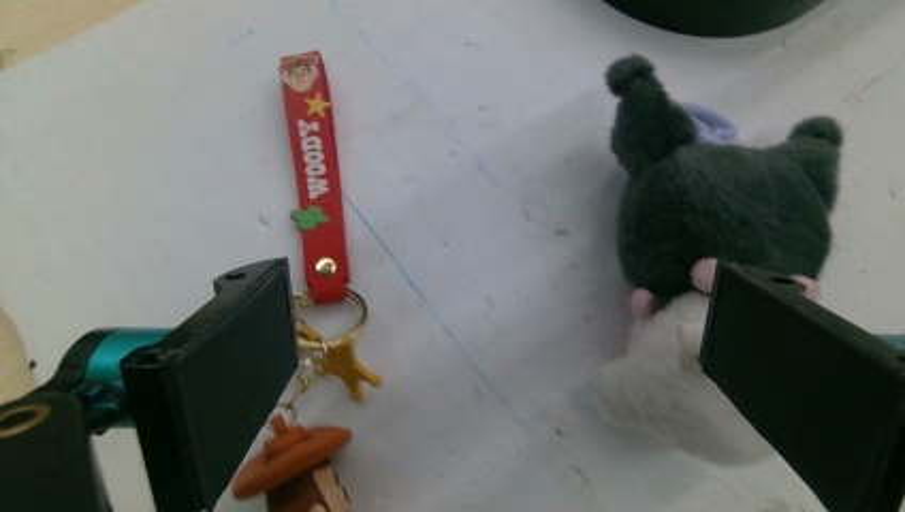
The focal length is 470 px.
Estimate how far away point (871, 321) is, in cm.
17.8
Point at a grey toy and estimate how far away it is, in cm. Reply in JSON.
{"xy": [731, 203], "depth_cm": 13.3}
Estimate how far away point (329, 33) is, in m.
0.216
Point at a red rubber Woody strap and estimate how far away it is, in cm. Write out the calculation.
Location: (319, 222)
Opposite edges: (298, 179), (338, 175)
Apparent size = sqrt((338 - 298)^2 + (179 - 175)^2) = 40 px
Real size: about 1.6 cm
Distance from the camera = focal length * real size / apparent size = 470 * 1.6 / 40 = 18.8 cm
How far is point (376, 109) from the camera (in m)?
0.204
